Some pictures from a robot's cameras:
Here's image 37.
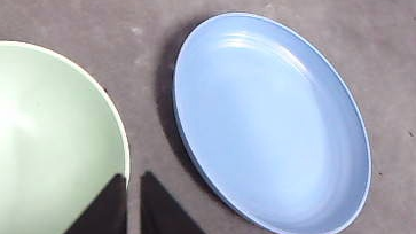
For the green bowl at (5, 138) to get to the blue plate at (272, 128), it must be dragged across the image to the right.
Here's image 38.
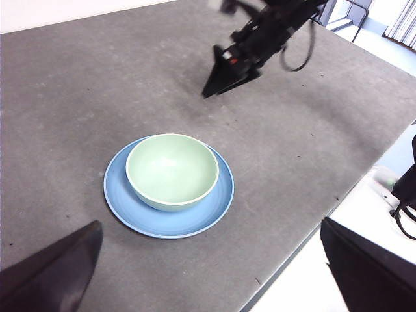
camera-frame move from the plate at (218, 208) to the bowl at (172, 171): 8 cm left, 6 cm up and 5 cm forward
